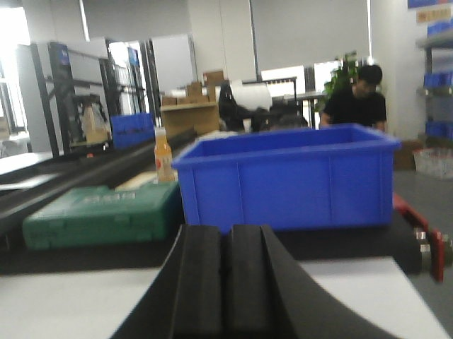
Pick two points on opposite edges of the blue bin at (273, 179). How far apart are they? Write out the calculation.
True span ≈ 44.1 cm
Edge pixels: (180, 184), (392, 173)
Apparent span = sqrt((392 - 180)^2 + (184 - 173)^2) = 212 px
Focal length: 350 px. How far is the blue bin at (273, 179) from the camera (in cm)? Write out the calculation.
Distance = focal length * true span / apparent span = 350 * 44.1 / 212 = 72.8 cm
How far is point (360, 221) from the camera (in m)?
0.737
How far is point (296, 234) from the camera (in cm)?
75.6
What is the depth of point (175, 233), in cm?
83.5
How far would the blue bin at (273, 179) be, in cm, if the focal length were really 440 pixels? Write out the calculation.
Distance = focal length * true span / apparent span = 440 * 44.1 / 212 = 91.5 cm
